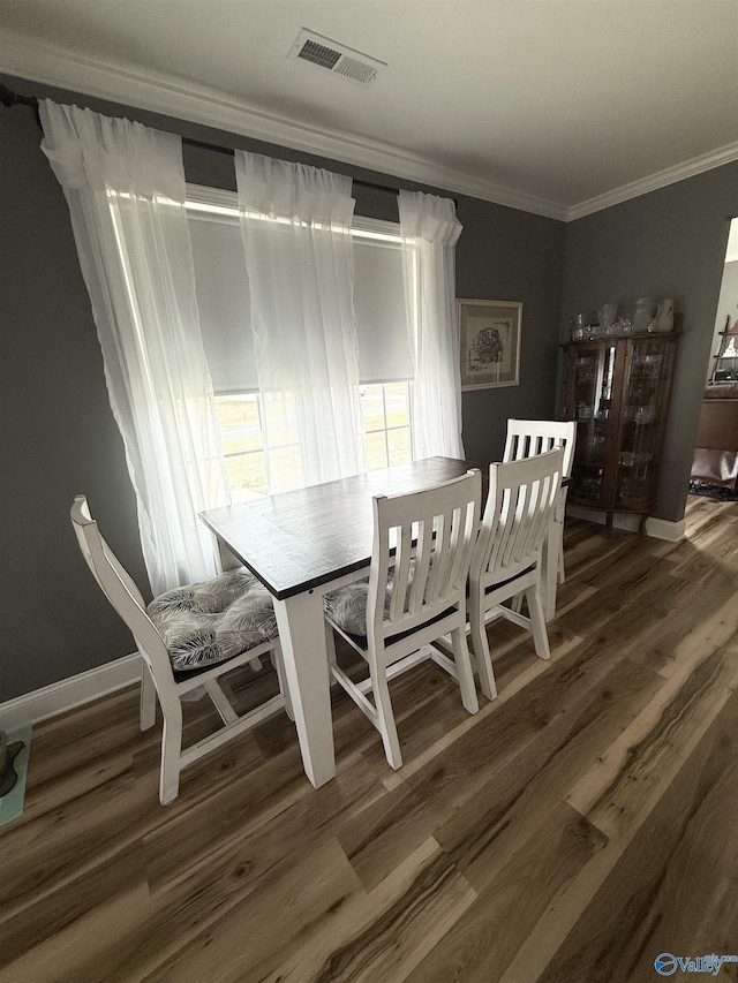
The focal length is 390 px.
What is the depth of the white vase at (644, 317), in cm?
271.9
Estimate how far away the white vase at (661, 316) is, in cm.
262.9
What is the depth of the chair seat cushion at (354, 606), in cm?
148.6
